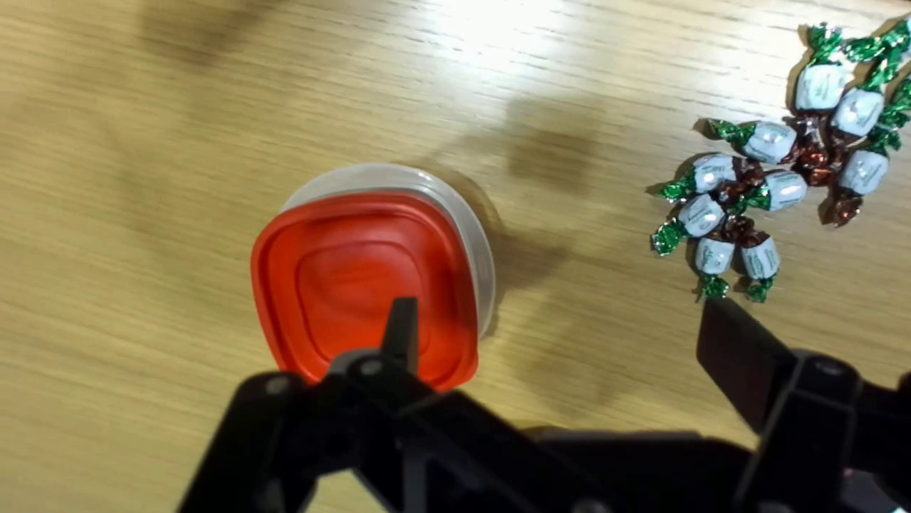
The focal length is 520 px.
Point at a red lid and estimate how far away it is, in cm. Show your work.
Location: (352, 285)
Endpoints: (255, 297), (472, 287)
Span in pixels = sqrt((472 - 255)^2 + (297 - 287)^2) = 217 px
Physical span ≈ 11.6 cm
Depth = focal length * physical span / span in pixels = 520 * 11.6 / 217 = 27.8 cm
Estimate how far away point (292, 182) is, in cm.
34.1
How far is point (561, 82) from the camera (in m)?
0.300
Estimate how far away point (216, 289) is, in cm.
37.4
